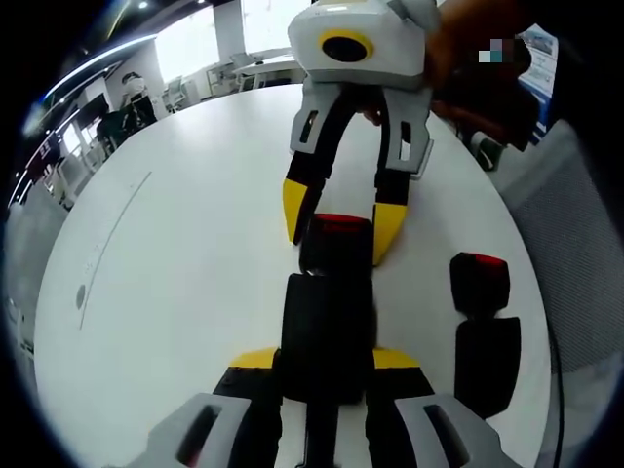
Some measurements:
Depth to pixel (279, 301), please. Roughly is fine.
15 cm

Pixel (492, 202) is less than 9.8 cm from camera, true?
nope

What depth would a depth sensor at the camera report for pixel (208, 98)? Roughly is fine.
278 cm

what is distance of pixel (292, 82) to the camera
Roughly is fine.
177 cm

pixel (451, 284) vs pixel (222, 179), which is further away
pixel (222, 179)

Less than 100 cm between the lens and pixel (298, 95)?
yep

